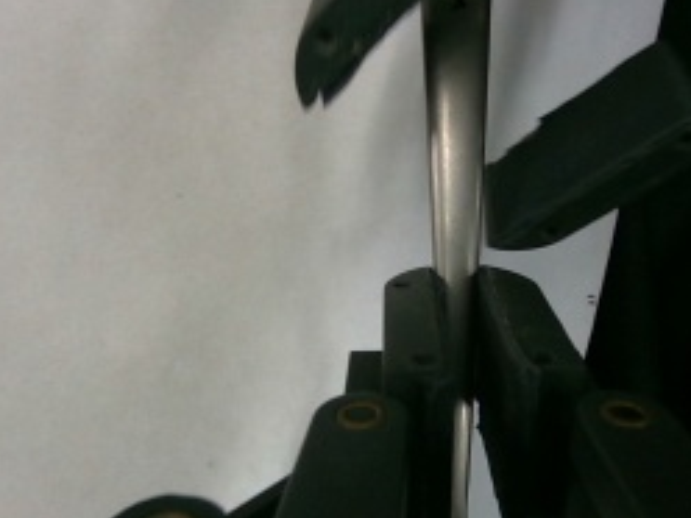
Input: Which of the point at 335,427 and the point at 176,160 is the camera farther from? Tell me briefly.
Output: The point at 176,160 is further away.
Input: What's the distance between the point at 536,196 and the point at 335,427? Tell me briefly.
Output: Just about 62 mm.
Input: does the point at 110,410 sit closer to the lens than the point at 422,332 does
Output: no
Input: Is the point at 536,196 or is the point at 266,146 the farther one from the camera? Tell me briefly.
Output: The point at 266,146, I'd say.
Input: How far away from the viewer does the point at 23,65 sit? Tell me briefly.
Output: Depth: 147 mm.
Input: What's the length of the vector from the point at 176,160 to the point at 422,332? Tell me briefly.
Output: About 94 mm apart.
Input: Estimate how far the point at 110,410 lies from the point at 266,146 in the physical scene. Tell me briefly.
Output: It's about 73 mm.
